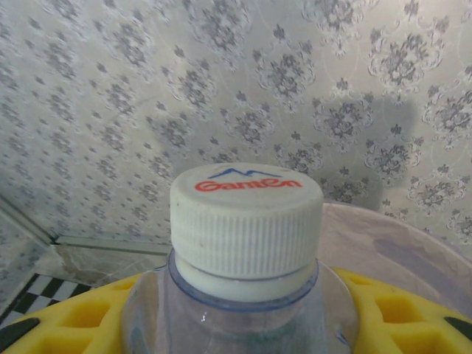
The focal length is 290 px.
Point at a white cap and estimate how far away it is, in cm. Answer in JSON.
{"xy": [246, 219], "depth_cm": 6.7}
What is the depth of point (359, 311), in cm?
6.6
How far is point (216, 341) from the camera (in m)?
0.07
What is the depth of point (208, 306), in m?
0.07
